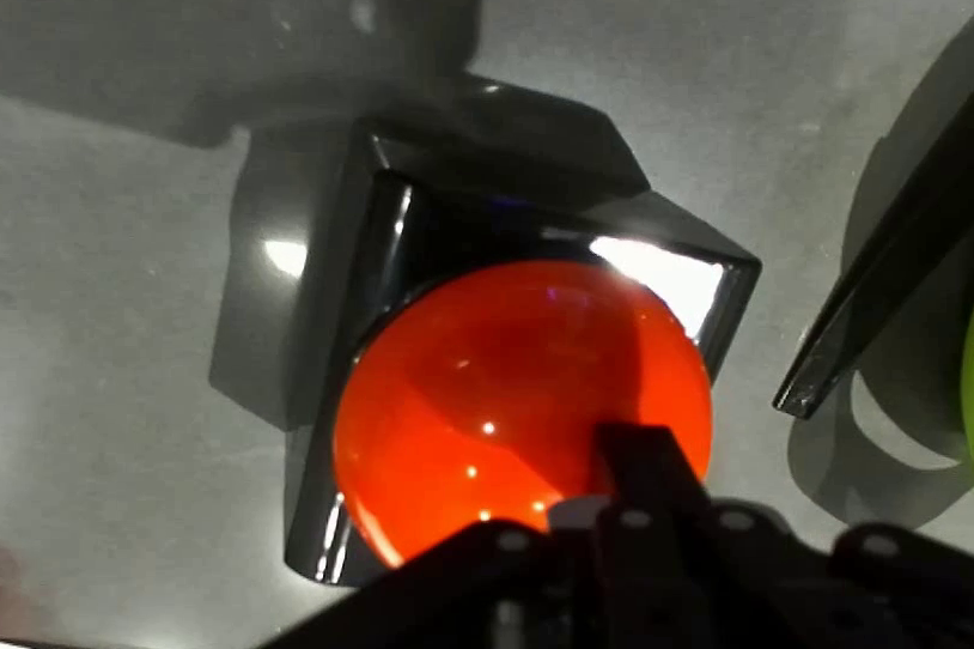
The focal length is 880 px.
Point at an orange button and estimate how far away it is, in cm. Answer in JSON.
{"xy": [542, 351], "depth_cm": 17.4}
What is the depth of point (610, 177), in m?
0.271
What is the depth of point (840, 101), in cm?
27.2
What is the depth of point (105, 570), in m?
0.307
